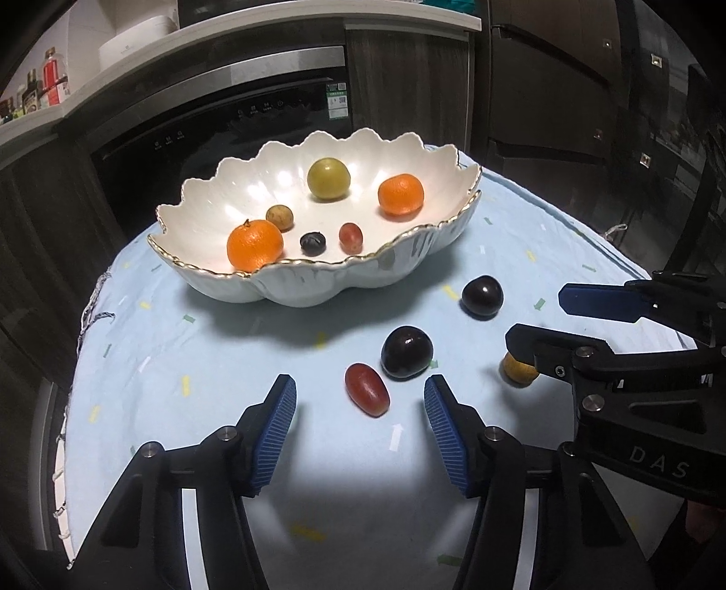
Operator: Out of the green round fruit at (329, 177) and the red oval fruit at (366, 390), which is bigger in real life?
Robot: The green round fruit.
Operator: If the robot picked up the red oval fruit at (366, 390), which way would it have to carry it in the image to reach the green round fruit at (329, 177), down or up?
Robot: Up.
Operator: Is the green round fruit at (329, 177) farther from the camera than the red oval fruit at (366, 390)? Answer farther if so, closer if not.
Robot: Farther.
